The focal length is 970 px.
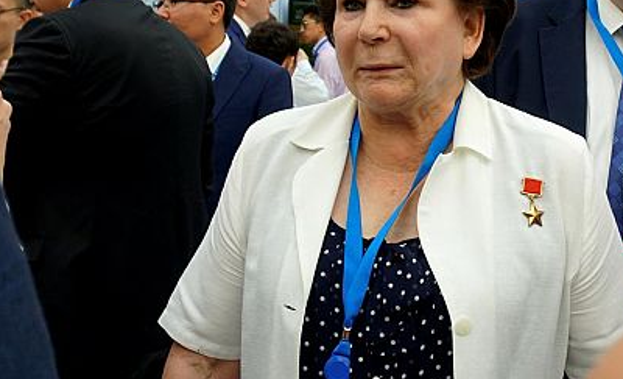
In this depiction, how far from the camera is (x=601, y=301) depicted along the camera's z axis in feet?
6.25

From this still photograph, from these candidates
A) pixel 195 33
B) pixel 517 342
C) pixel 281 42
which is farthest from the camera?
pixel 281 42

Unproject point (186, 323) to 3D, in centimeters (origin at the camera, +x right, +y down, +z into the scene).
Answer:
(-25, 27, 204)

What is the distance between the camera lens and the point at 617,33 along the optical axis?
3.21 m

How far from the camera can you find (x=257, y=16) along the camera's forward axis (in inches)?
278

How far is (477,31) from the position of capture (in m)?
2.28

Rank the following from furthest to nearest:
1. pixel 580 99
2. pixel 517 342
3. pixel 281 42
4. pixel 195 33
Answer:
pixel 281 42 → pixel 195 33 → pixel 580 99 → pixel 517 342

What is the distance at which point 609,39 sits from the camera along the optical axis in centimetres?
315

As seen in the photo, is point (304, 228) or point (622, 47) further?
point (622, 47)

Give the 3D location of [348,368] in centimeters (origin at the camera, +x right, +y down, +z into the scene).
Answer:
(7, 33, 181)

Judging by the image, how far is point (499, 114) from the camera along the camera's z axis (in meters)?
2.11

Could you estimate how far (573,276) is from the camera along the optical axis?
74.4 inches

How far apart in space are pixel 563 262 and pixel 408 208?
1.08 ft

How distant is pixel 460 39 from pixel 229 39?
3017 millimetres

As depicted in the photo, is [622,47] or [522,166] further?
[622,47]

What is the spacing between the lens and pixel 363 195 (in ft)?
6.63

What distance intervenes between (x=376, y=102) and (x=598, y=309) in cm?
64

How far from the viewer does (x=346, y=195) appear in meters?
2.02

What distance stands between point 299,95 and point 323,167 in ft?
16.1

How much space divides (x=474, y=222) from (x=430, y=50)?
1.43ft

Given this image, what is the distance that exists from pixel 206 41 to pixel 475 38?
298cm

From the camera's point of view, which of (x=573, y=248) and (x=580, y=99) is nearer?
(x=573, y=248)

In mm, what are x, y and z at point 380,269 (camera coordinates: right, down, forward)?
(136, 153, 1881)
